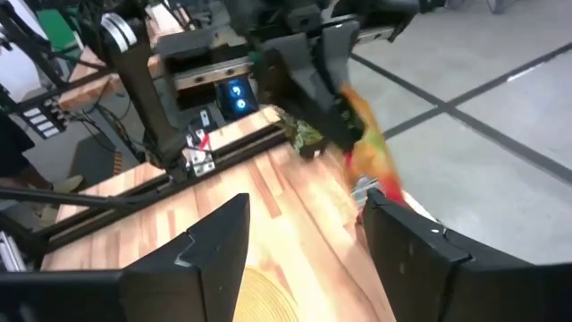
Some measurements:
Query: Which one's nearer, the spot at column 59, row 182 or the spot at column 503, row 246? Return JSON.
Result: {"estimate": "spot at column 503, row 246"}
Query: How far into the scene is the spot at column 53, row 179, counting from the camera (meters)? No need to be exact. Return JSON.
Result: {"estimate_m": 2.3}
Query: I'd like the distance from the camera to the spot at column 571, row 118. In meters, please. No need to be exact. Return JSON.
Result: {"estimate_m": 1.6}
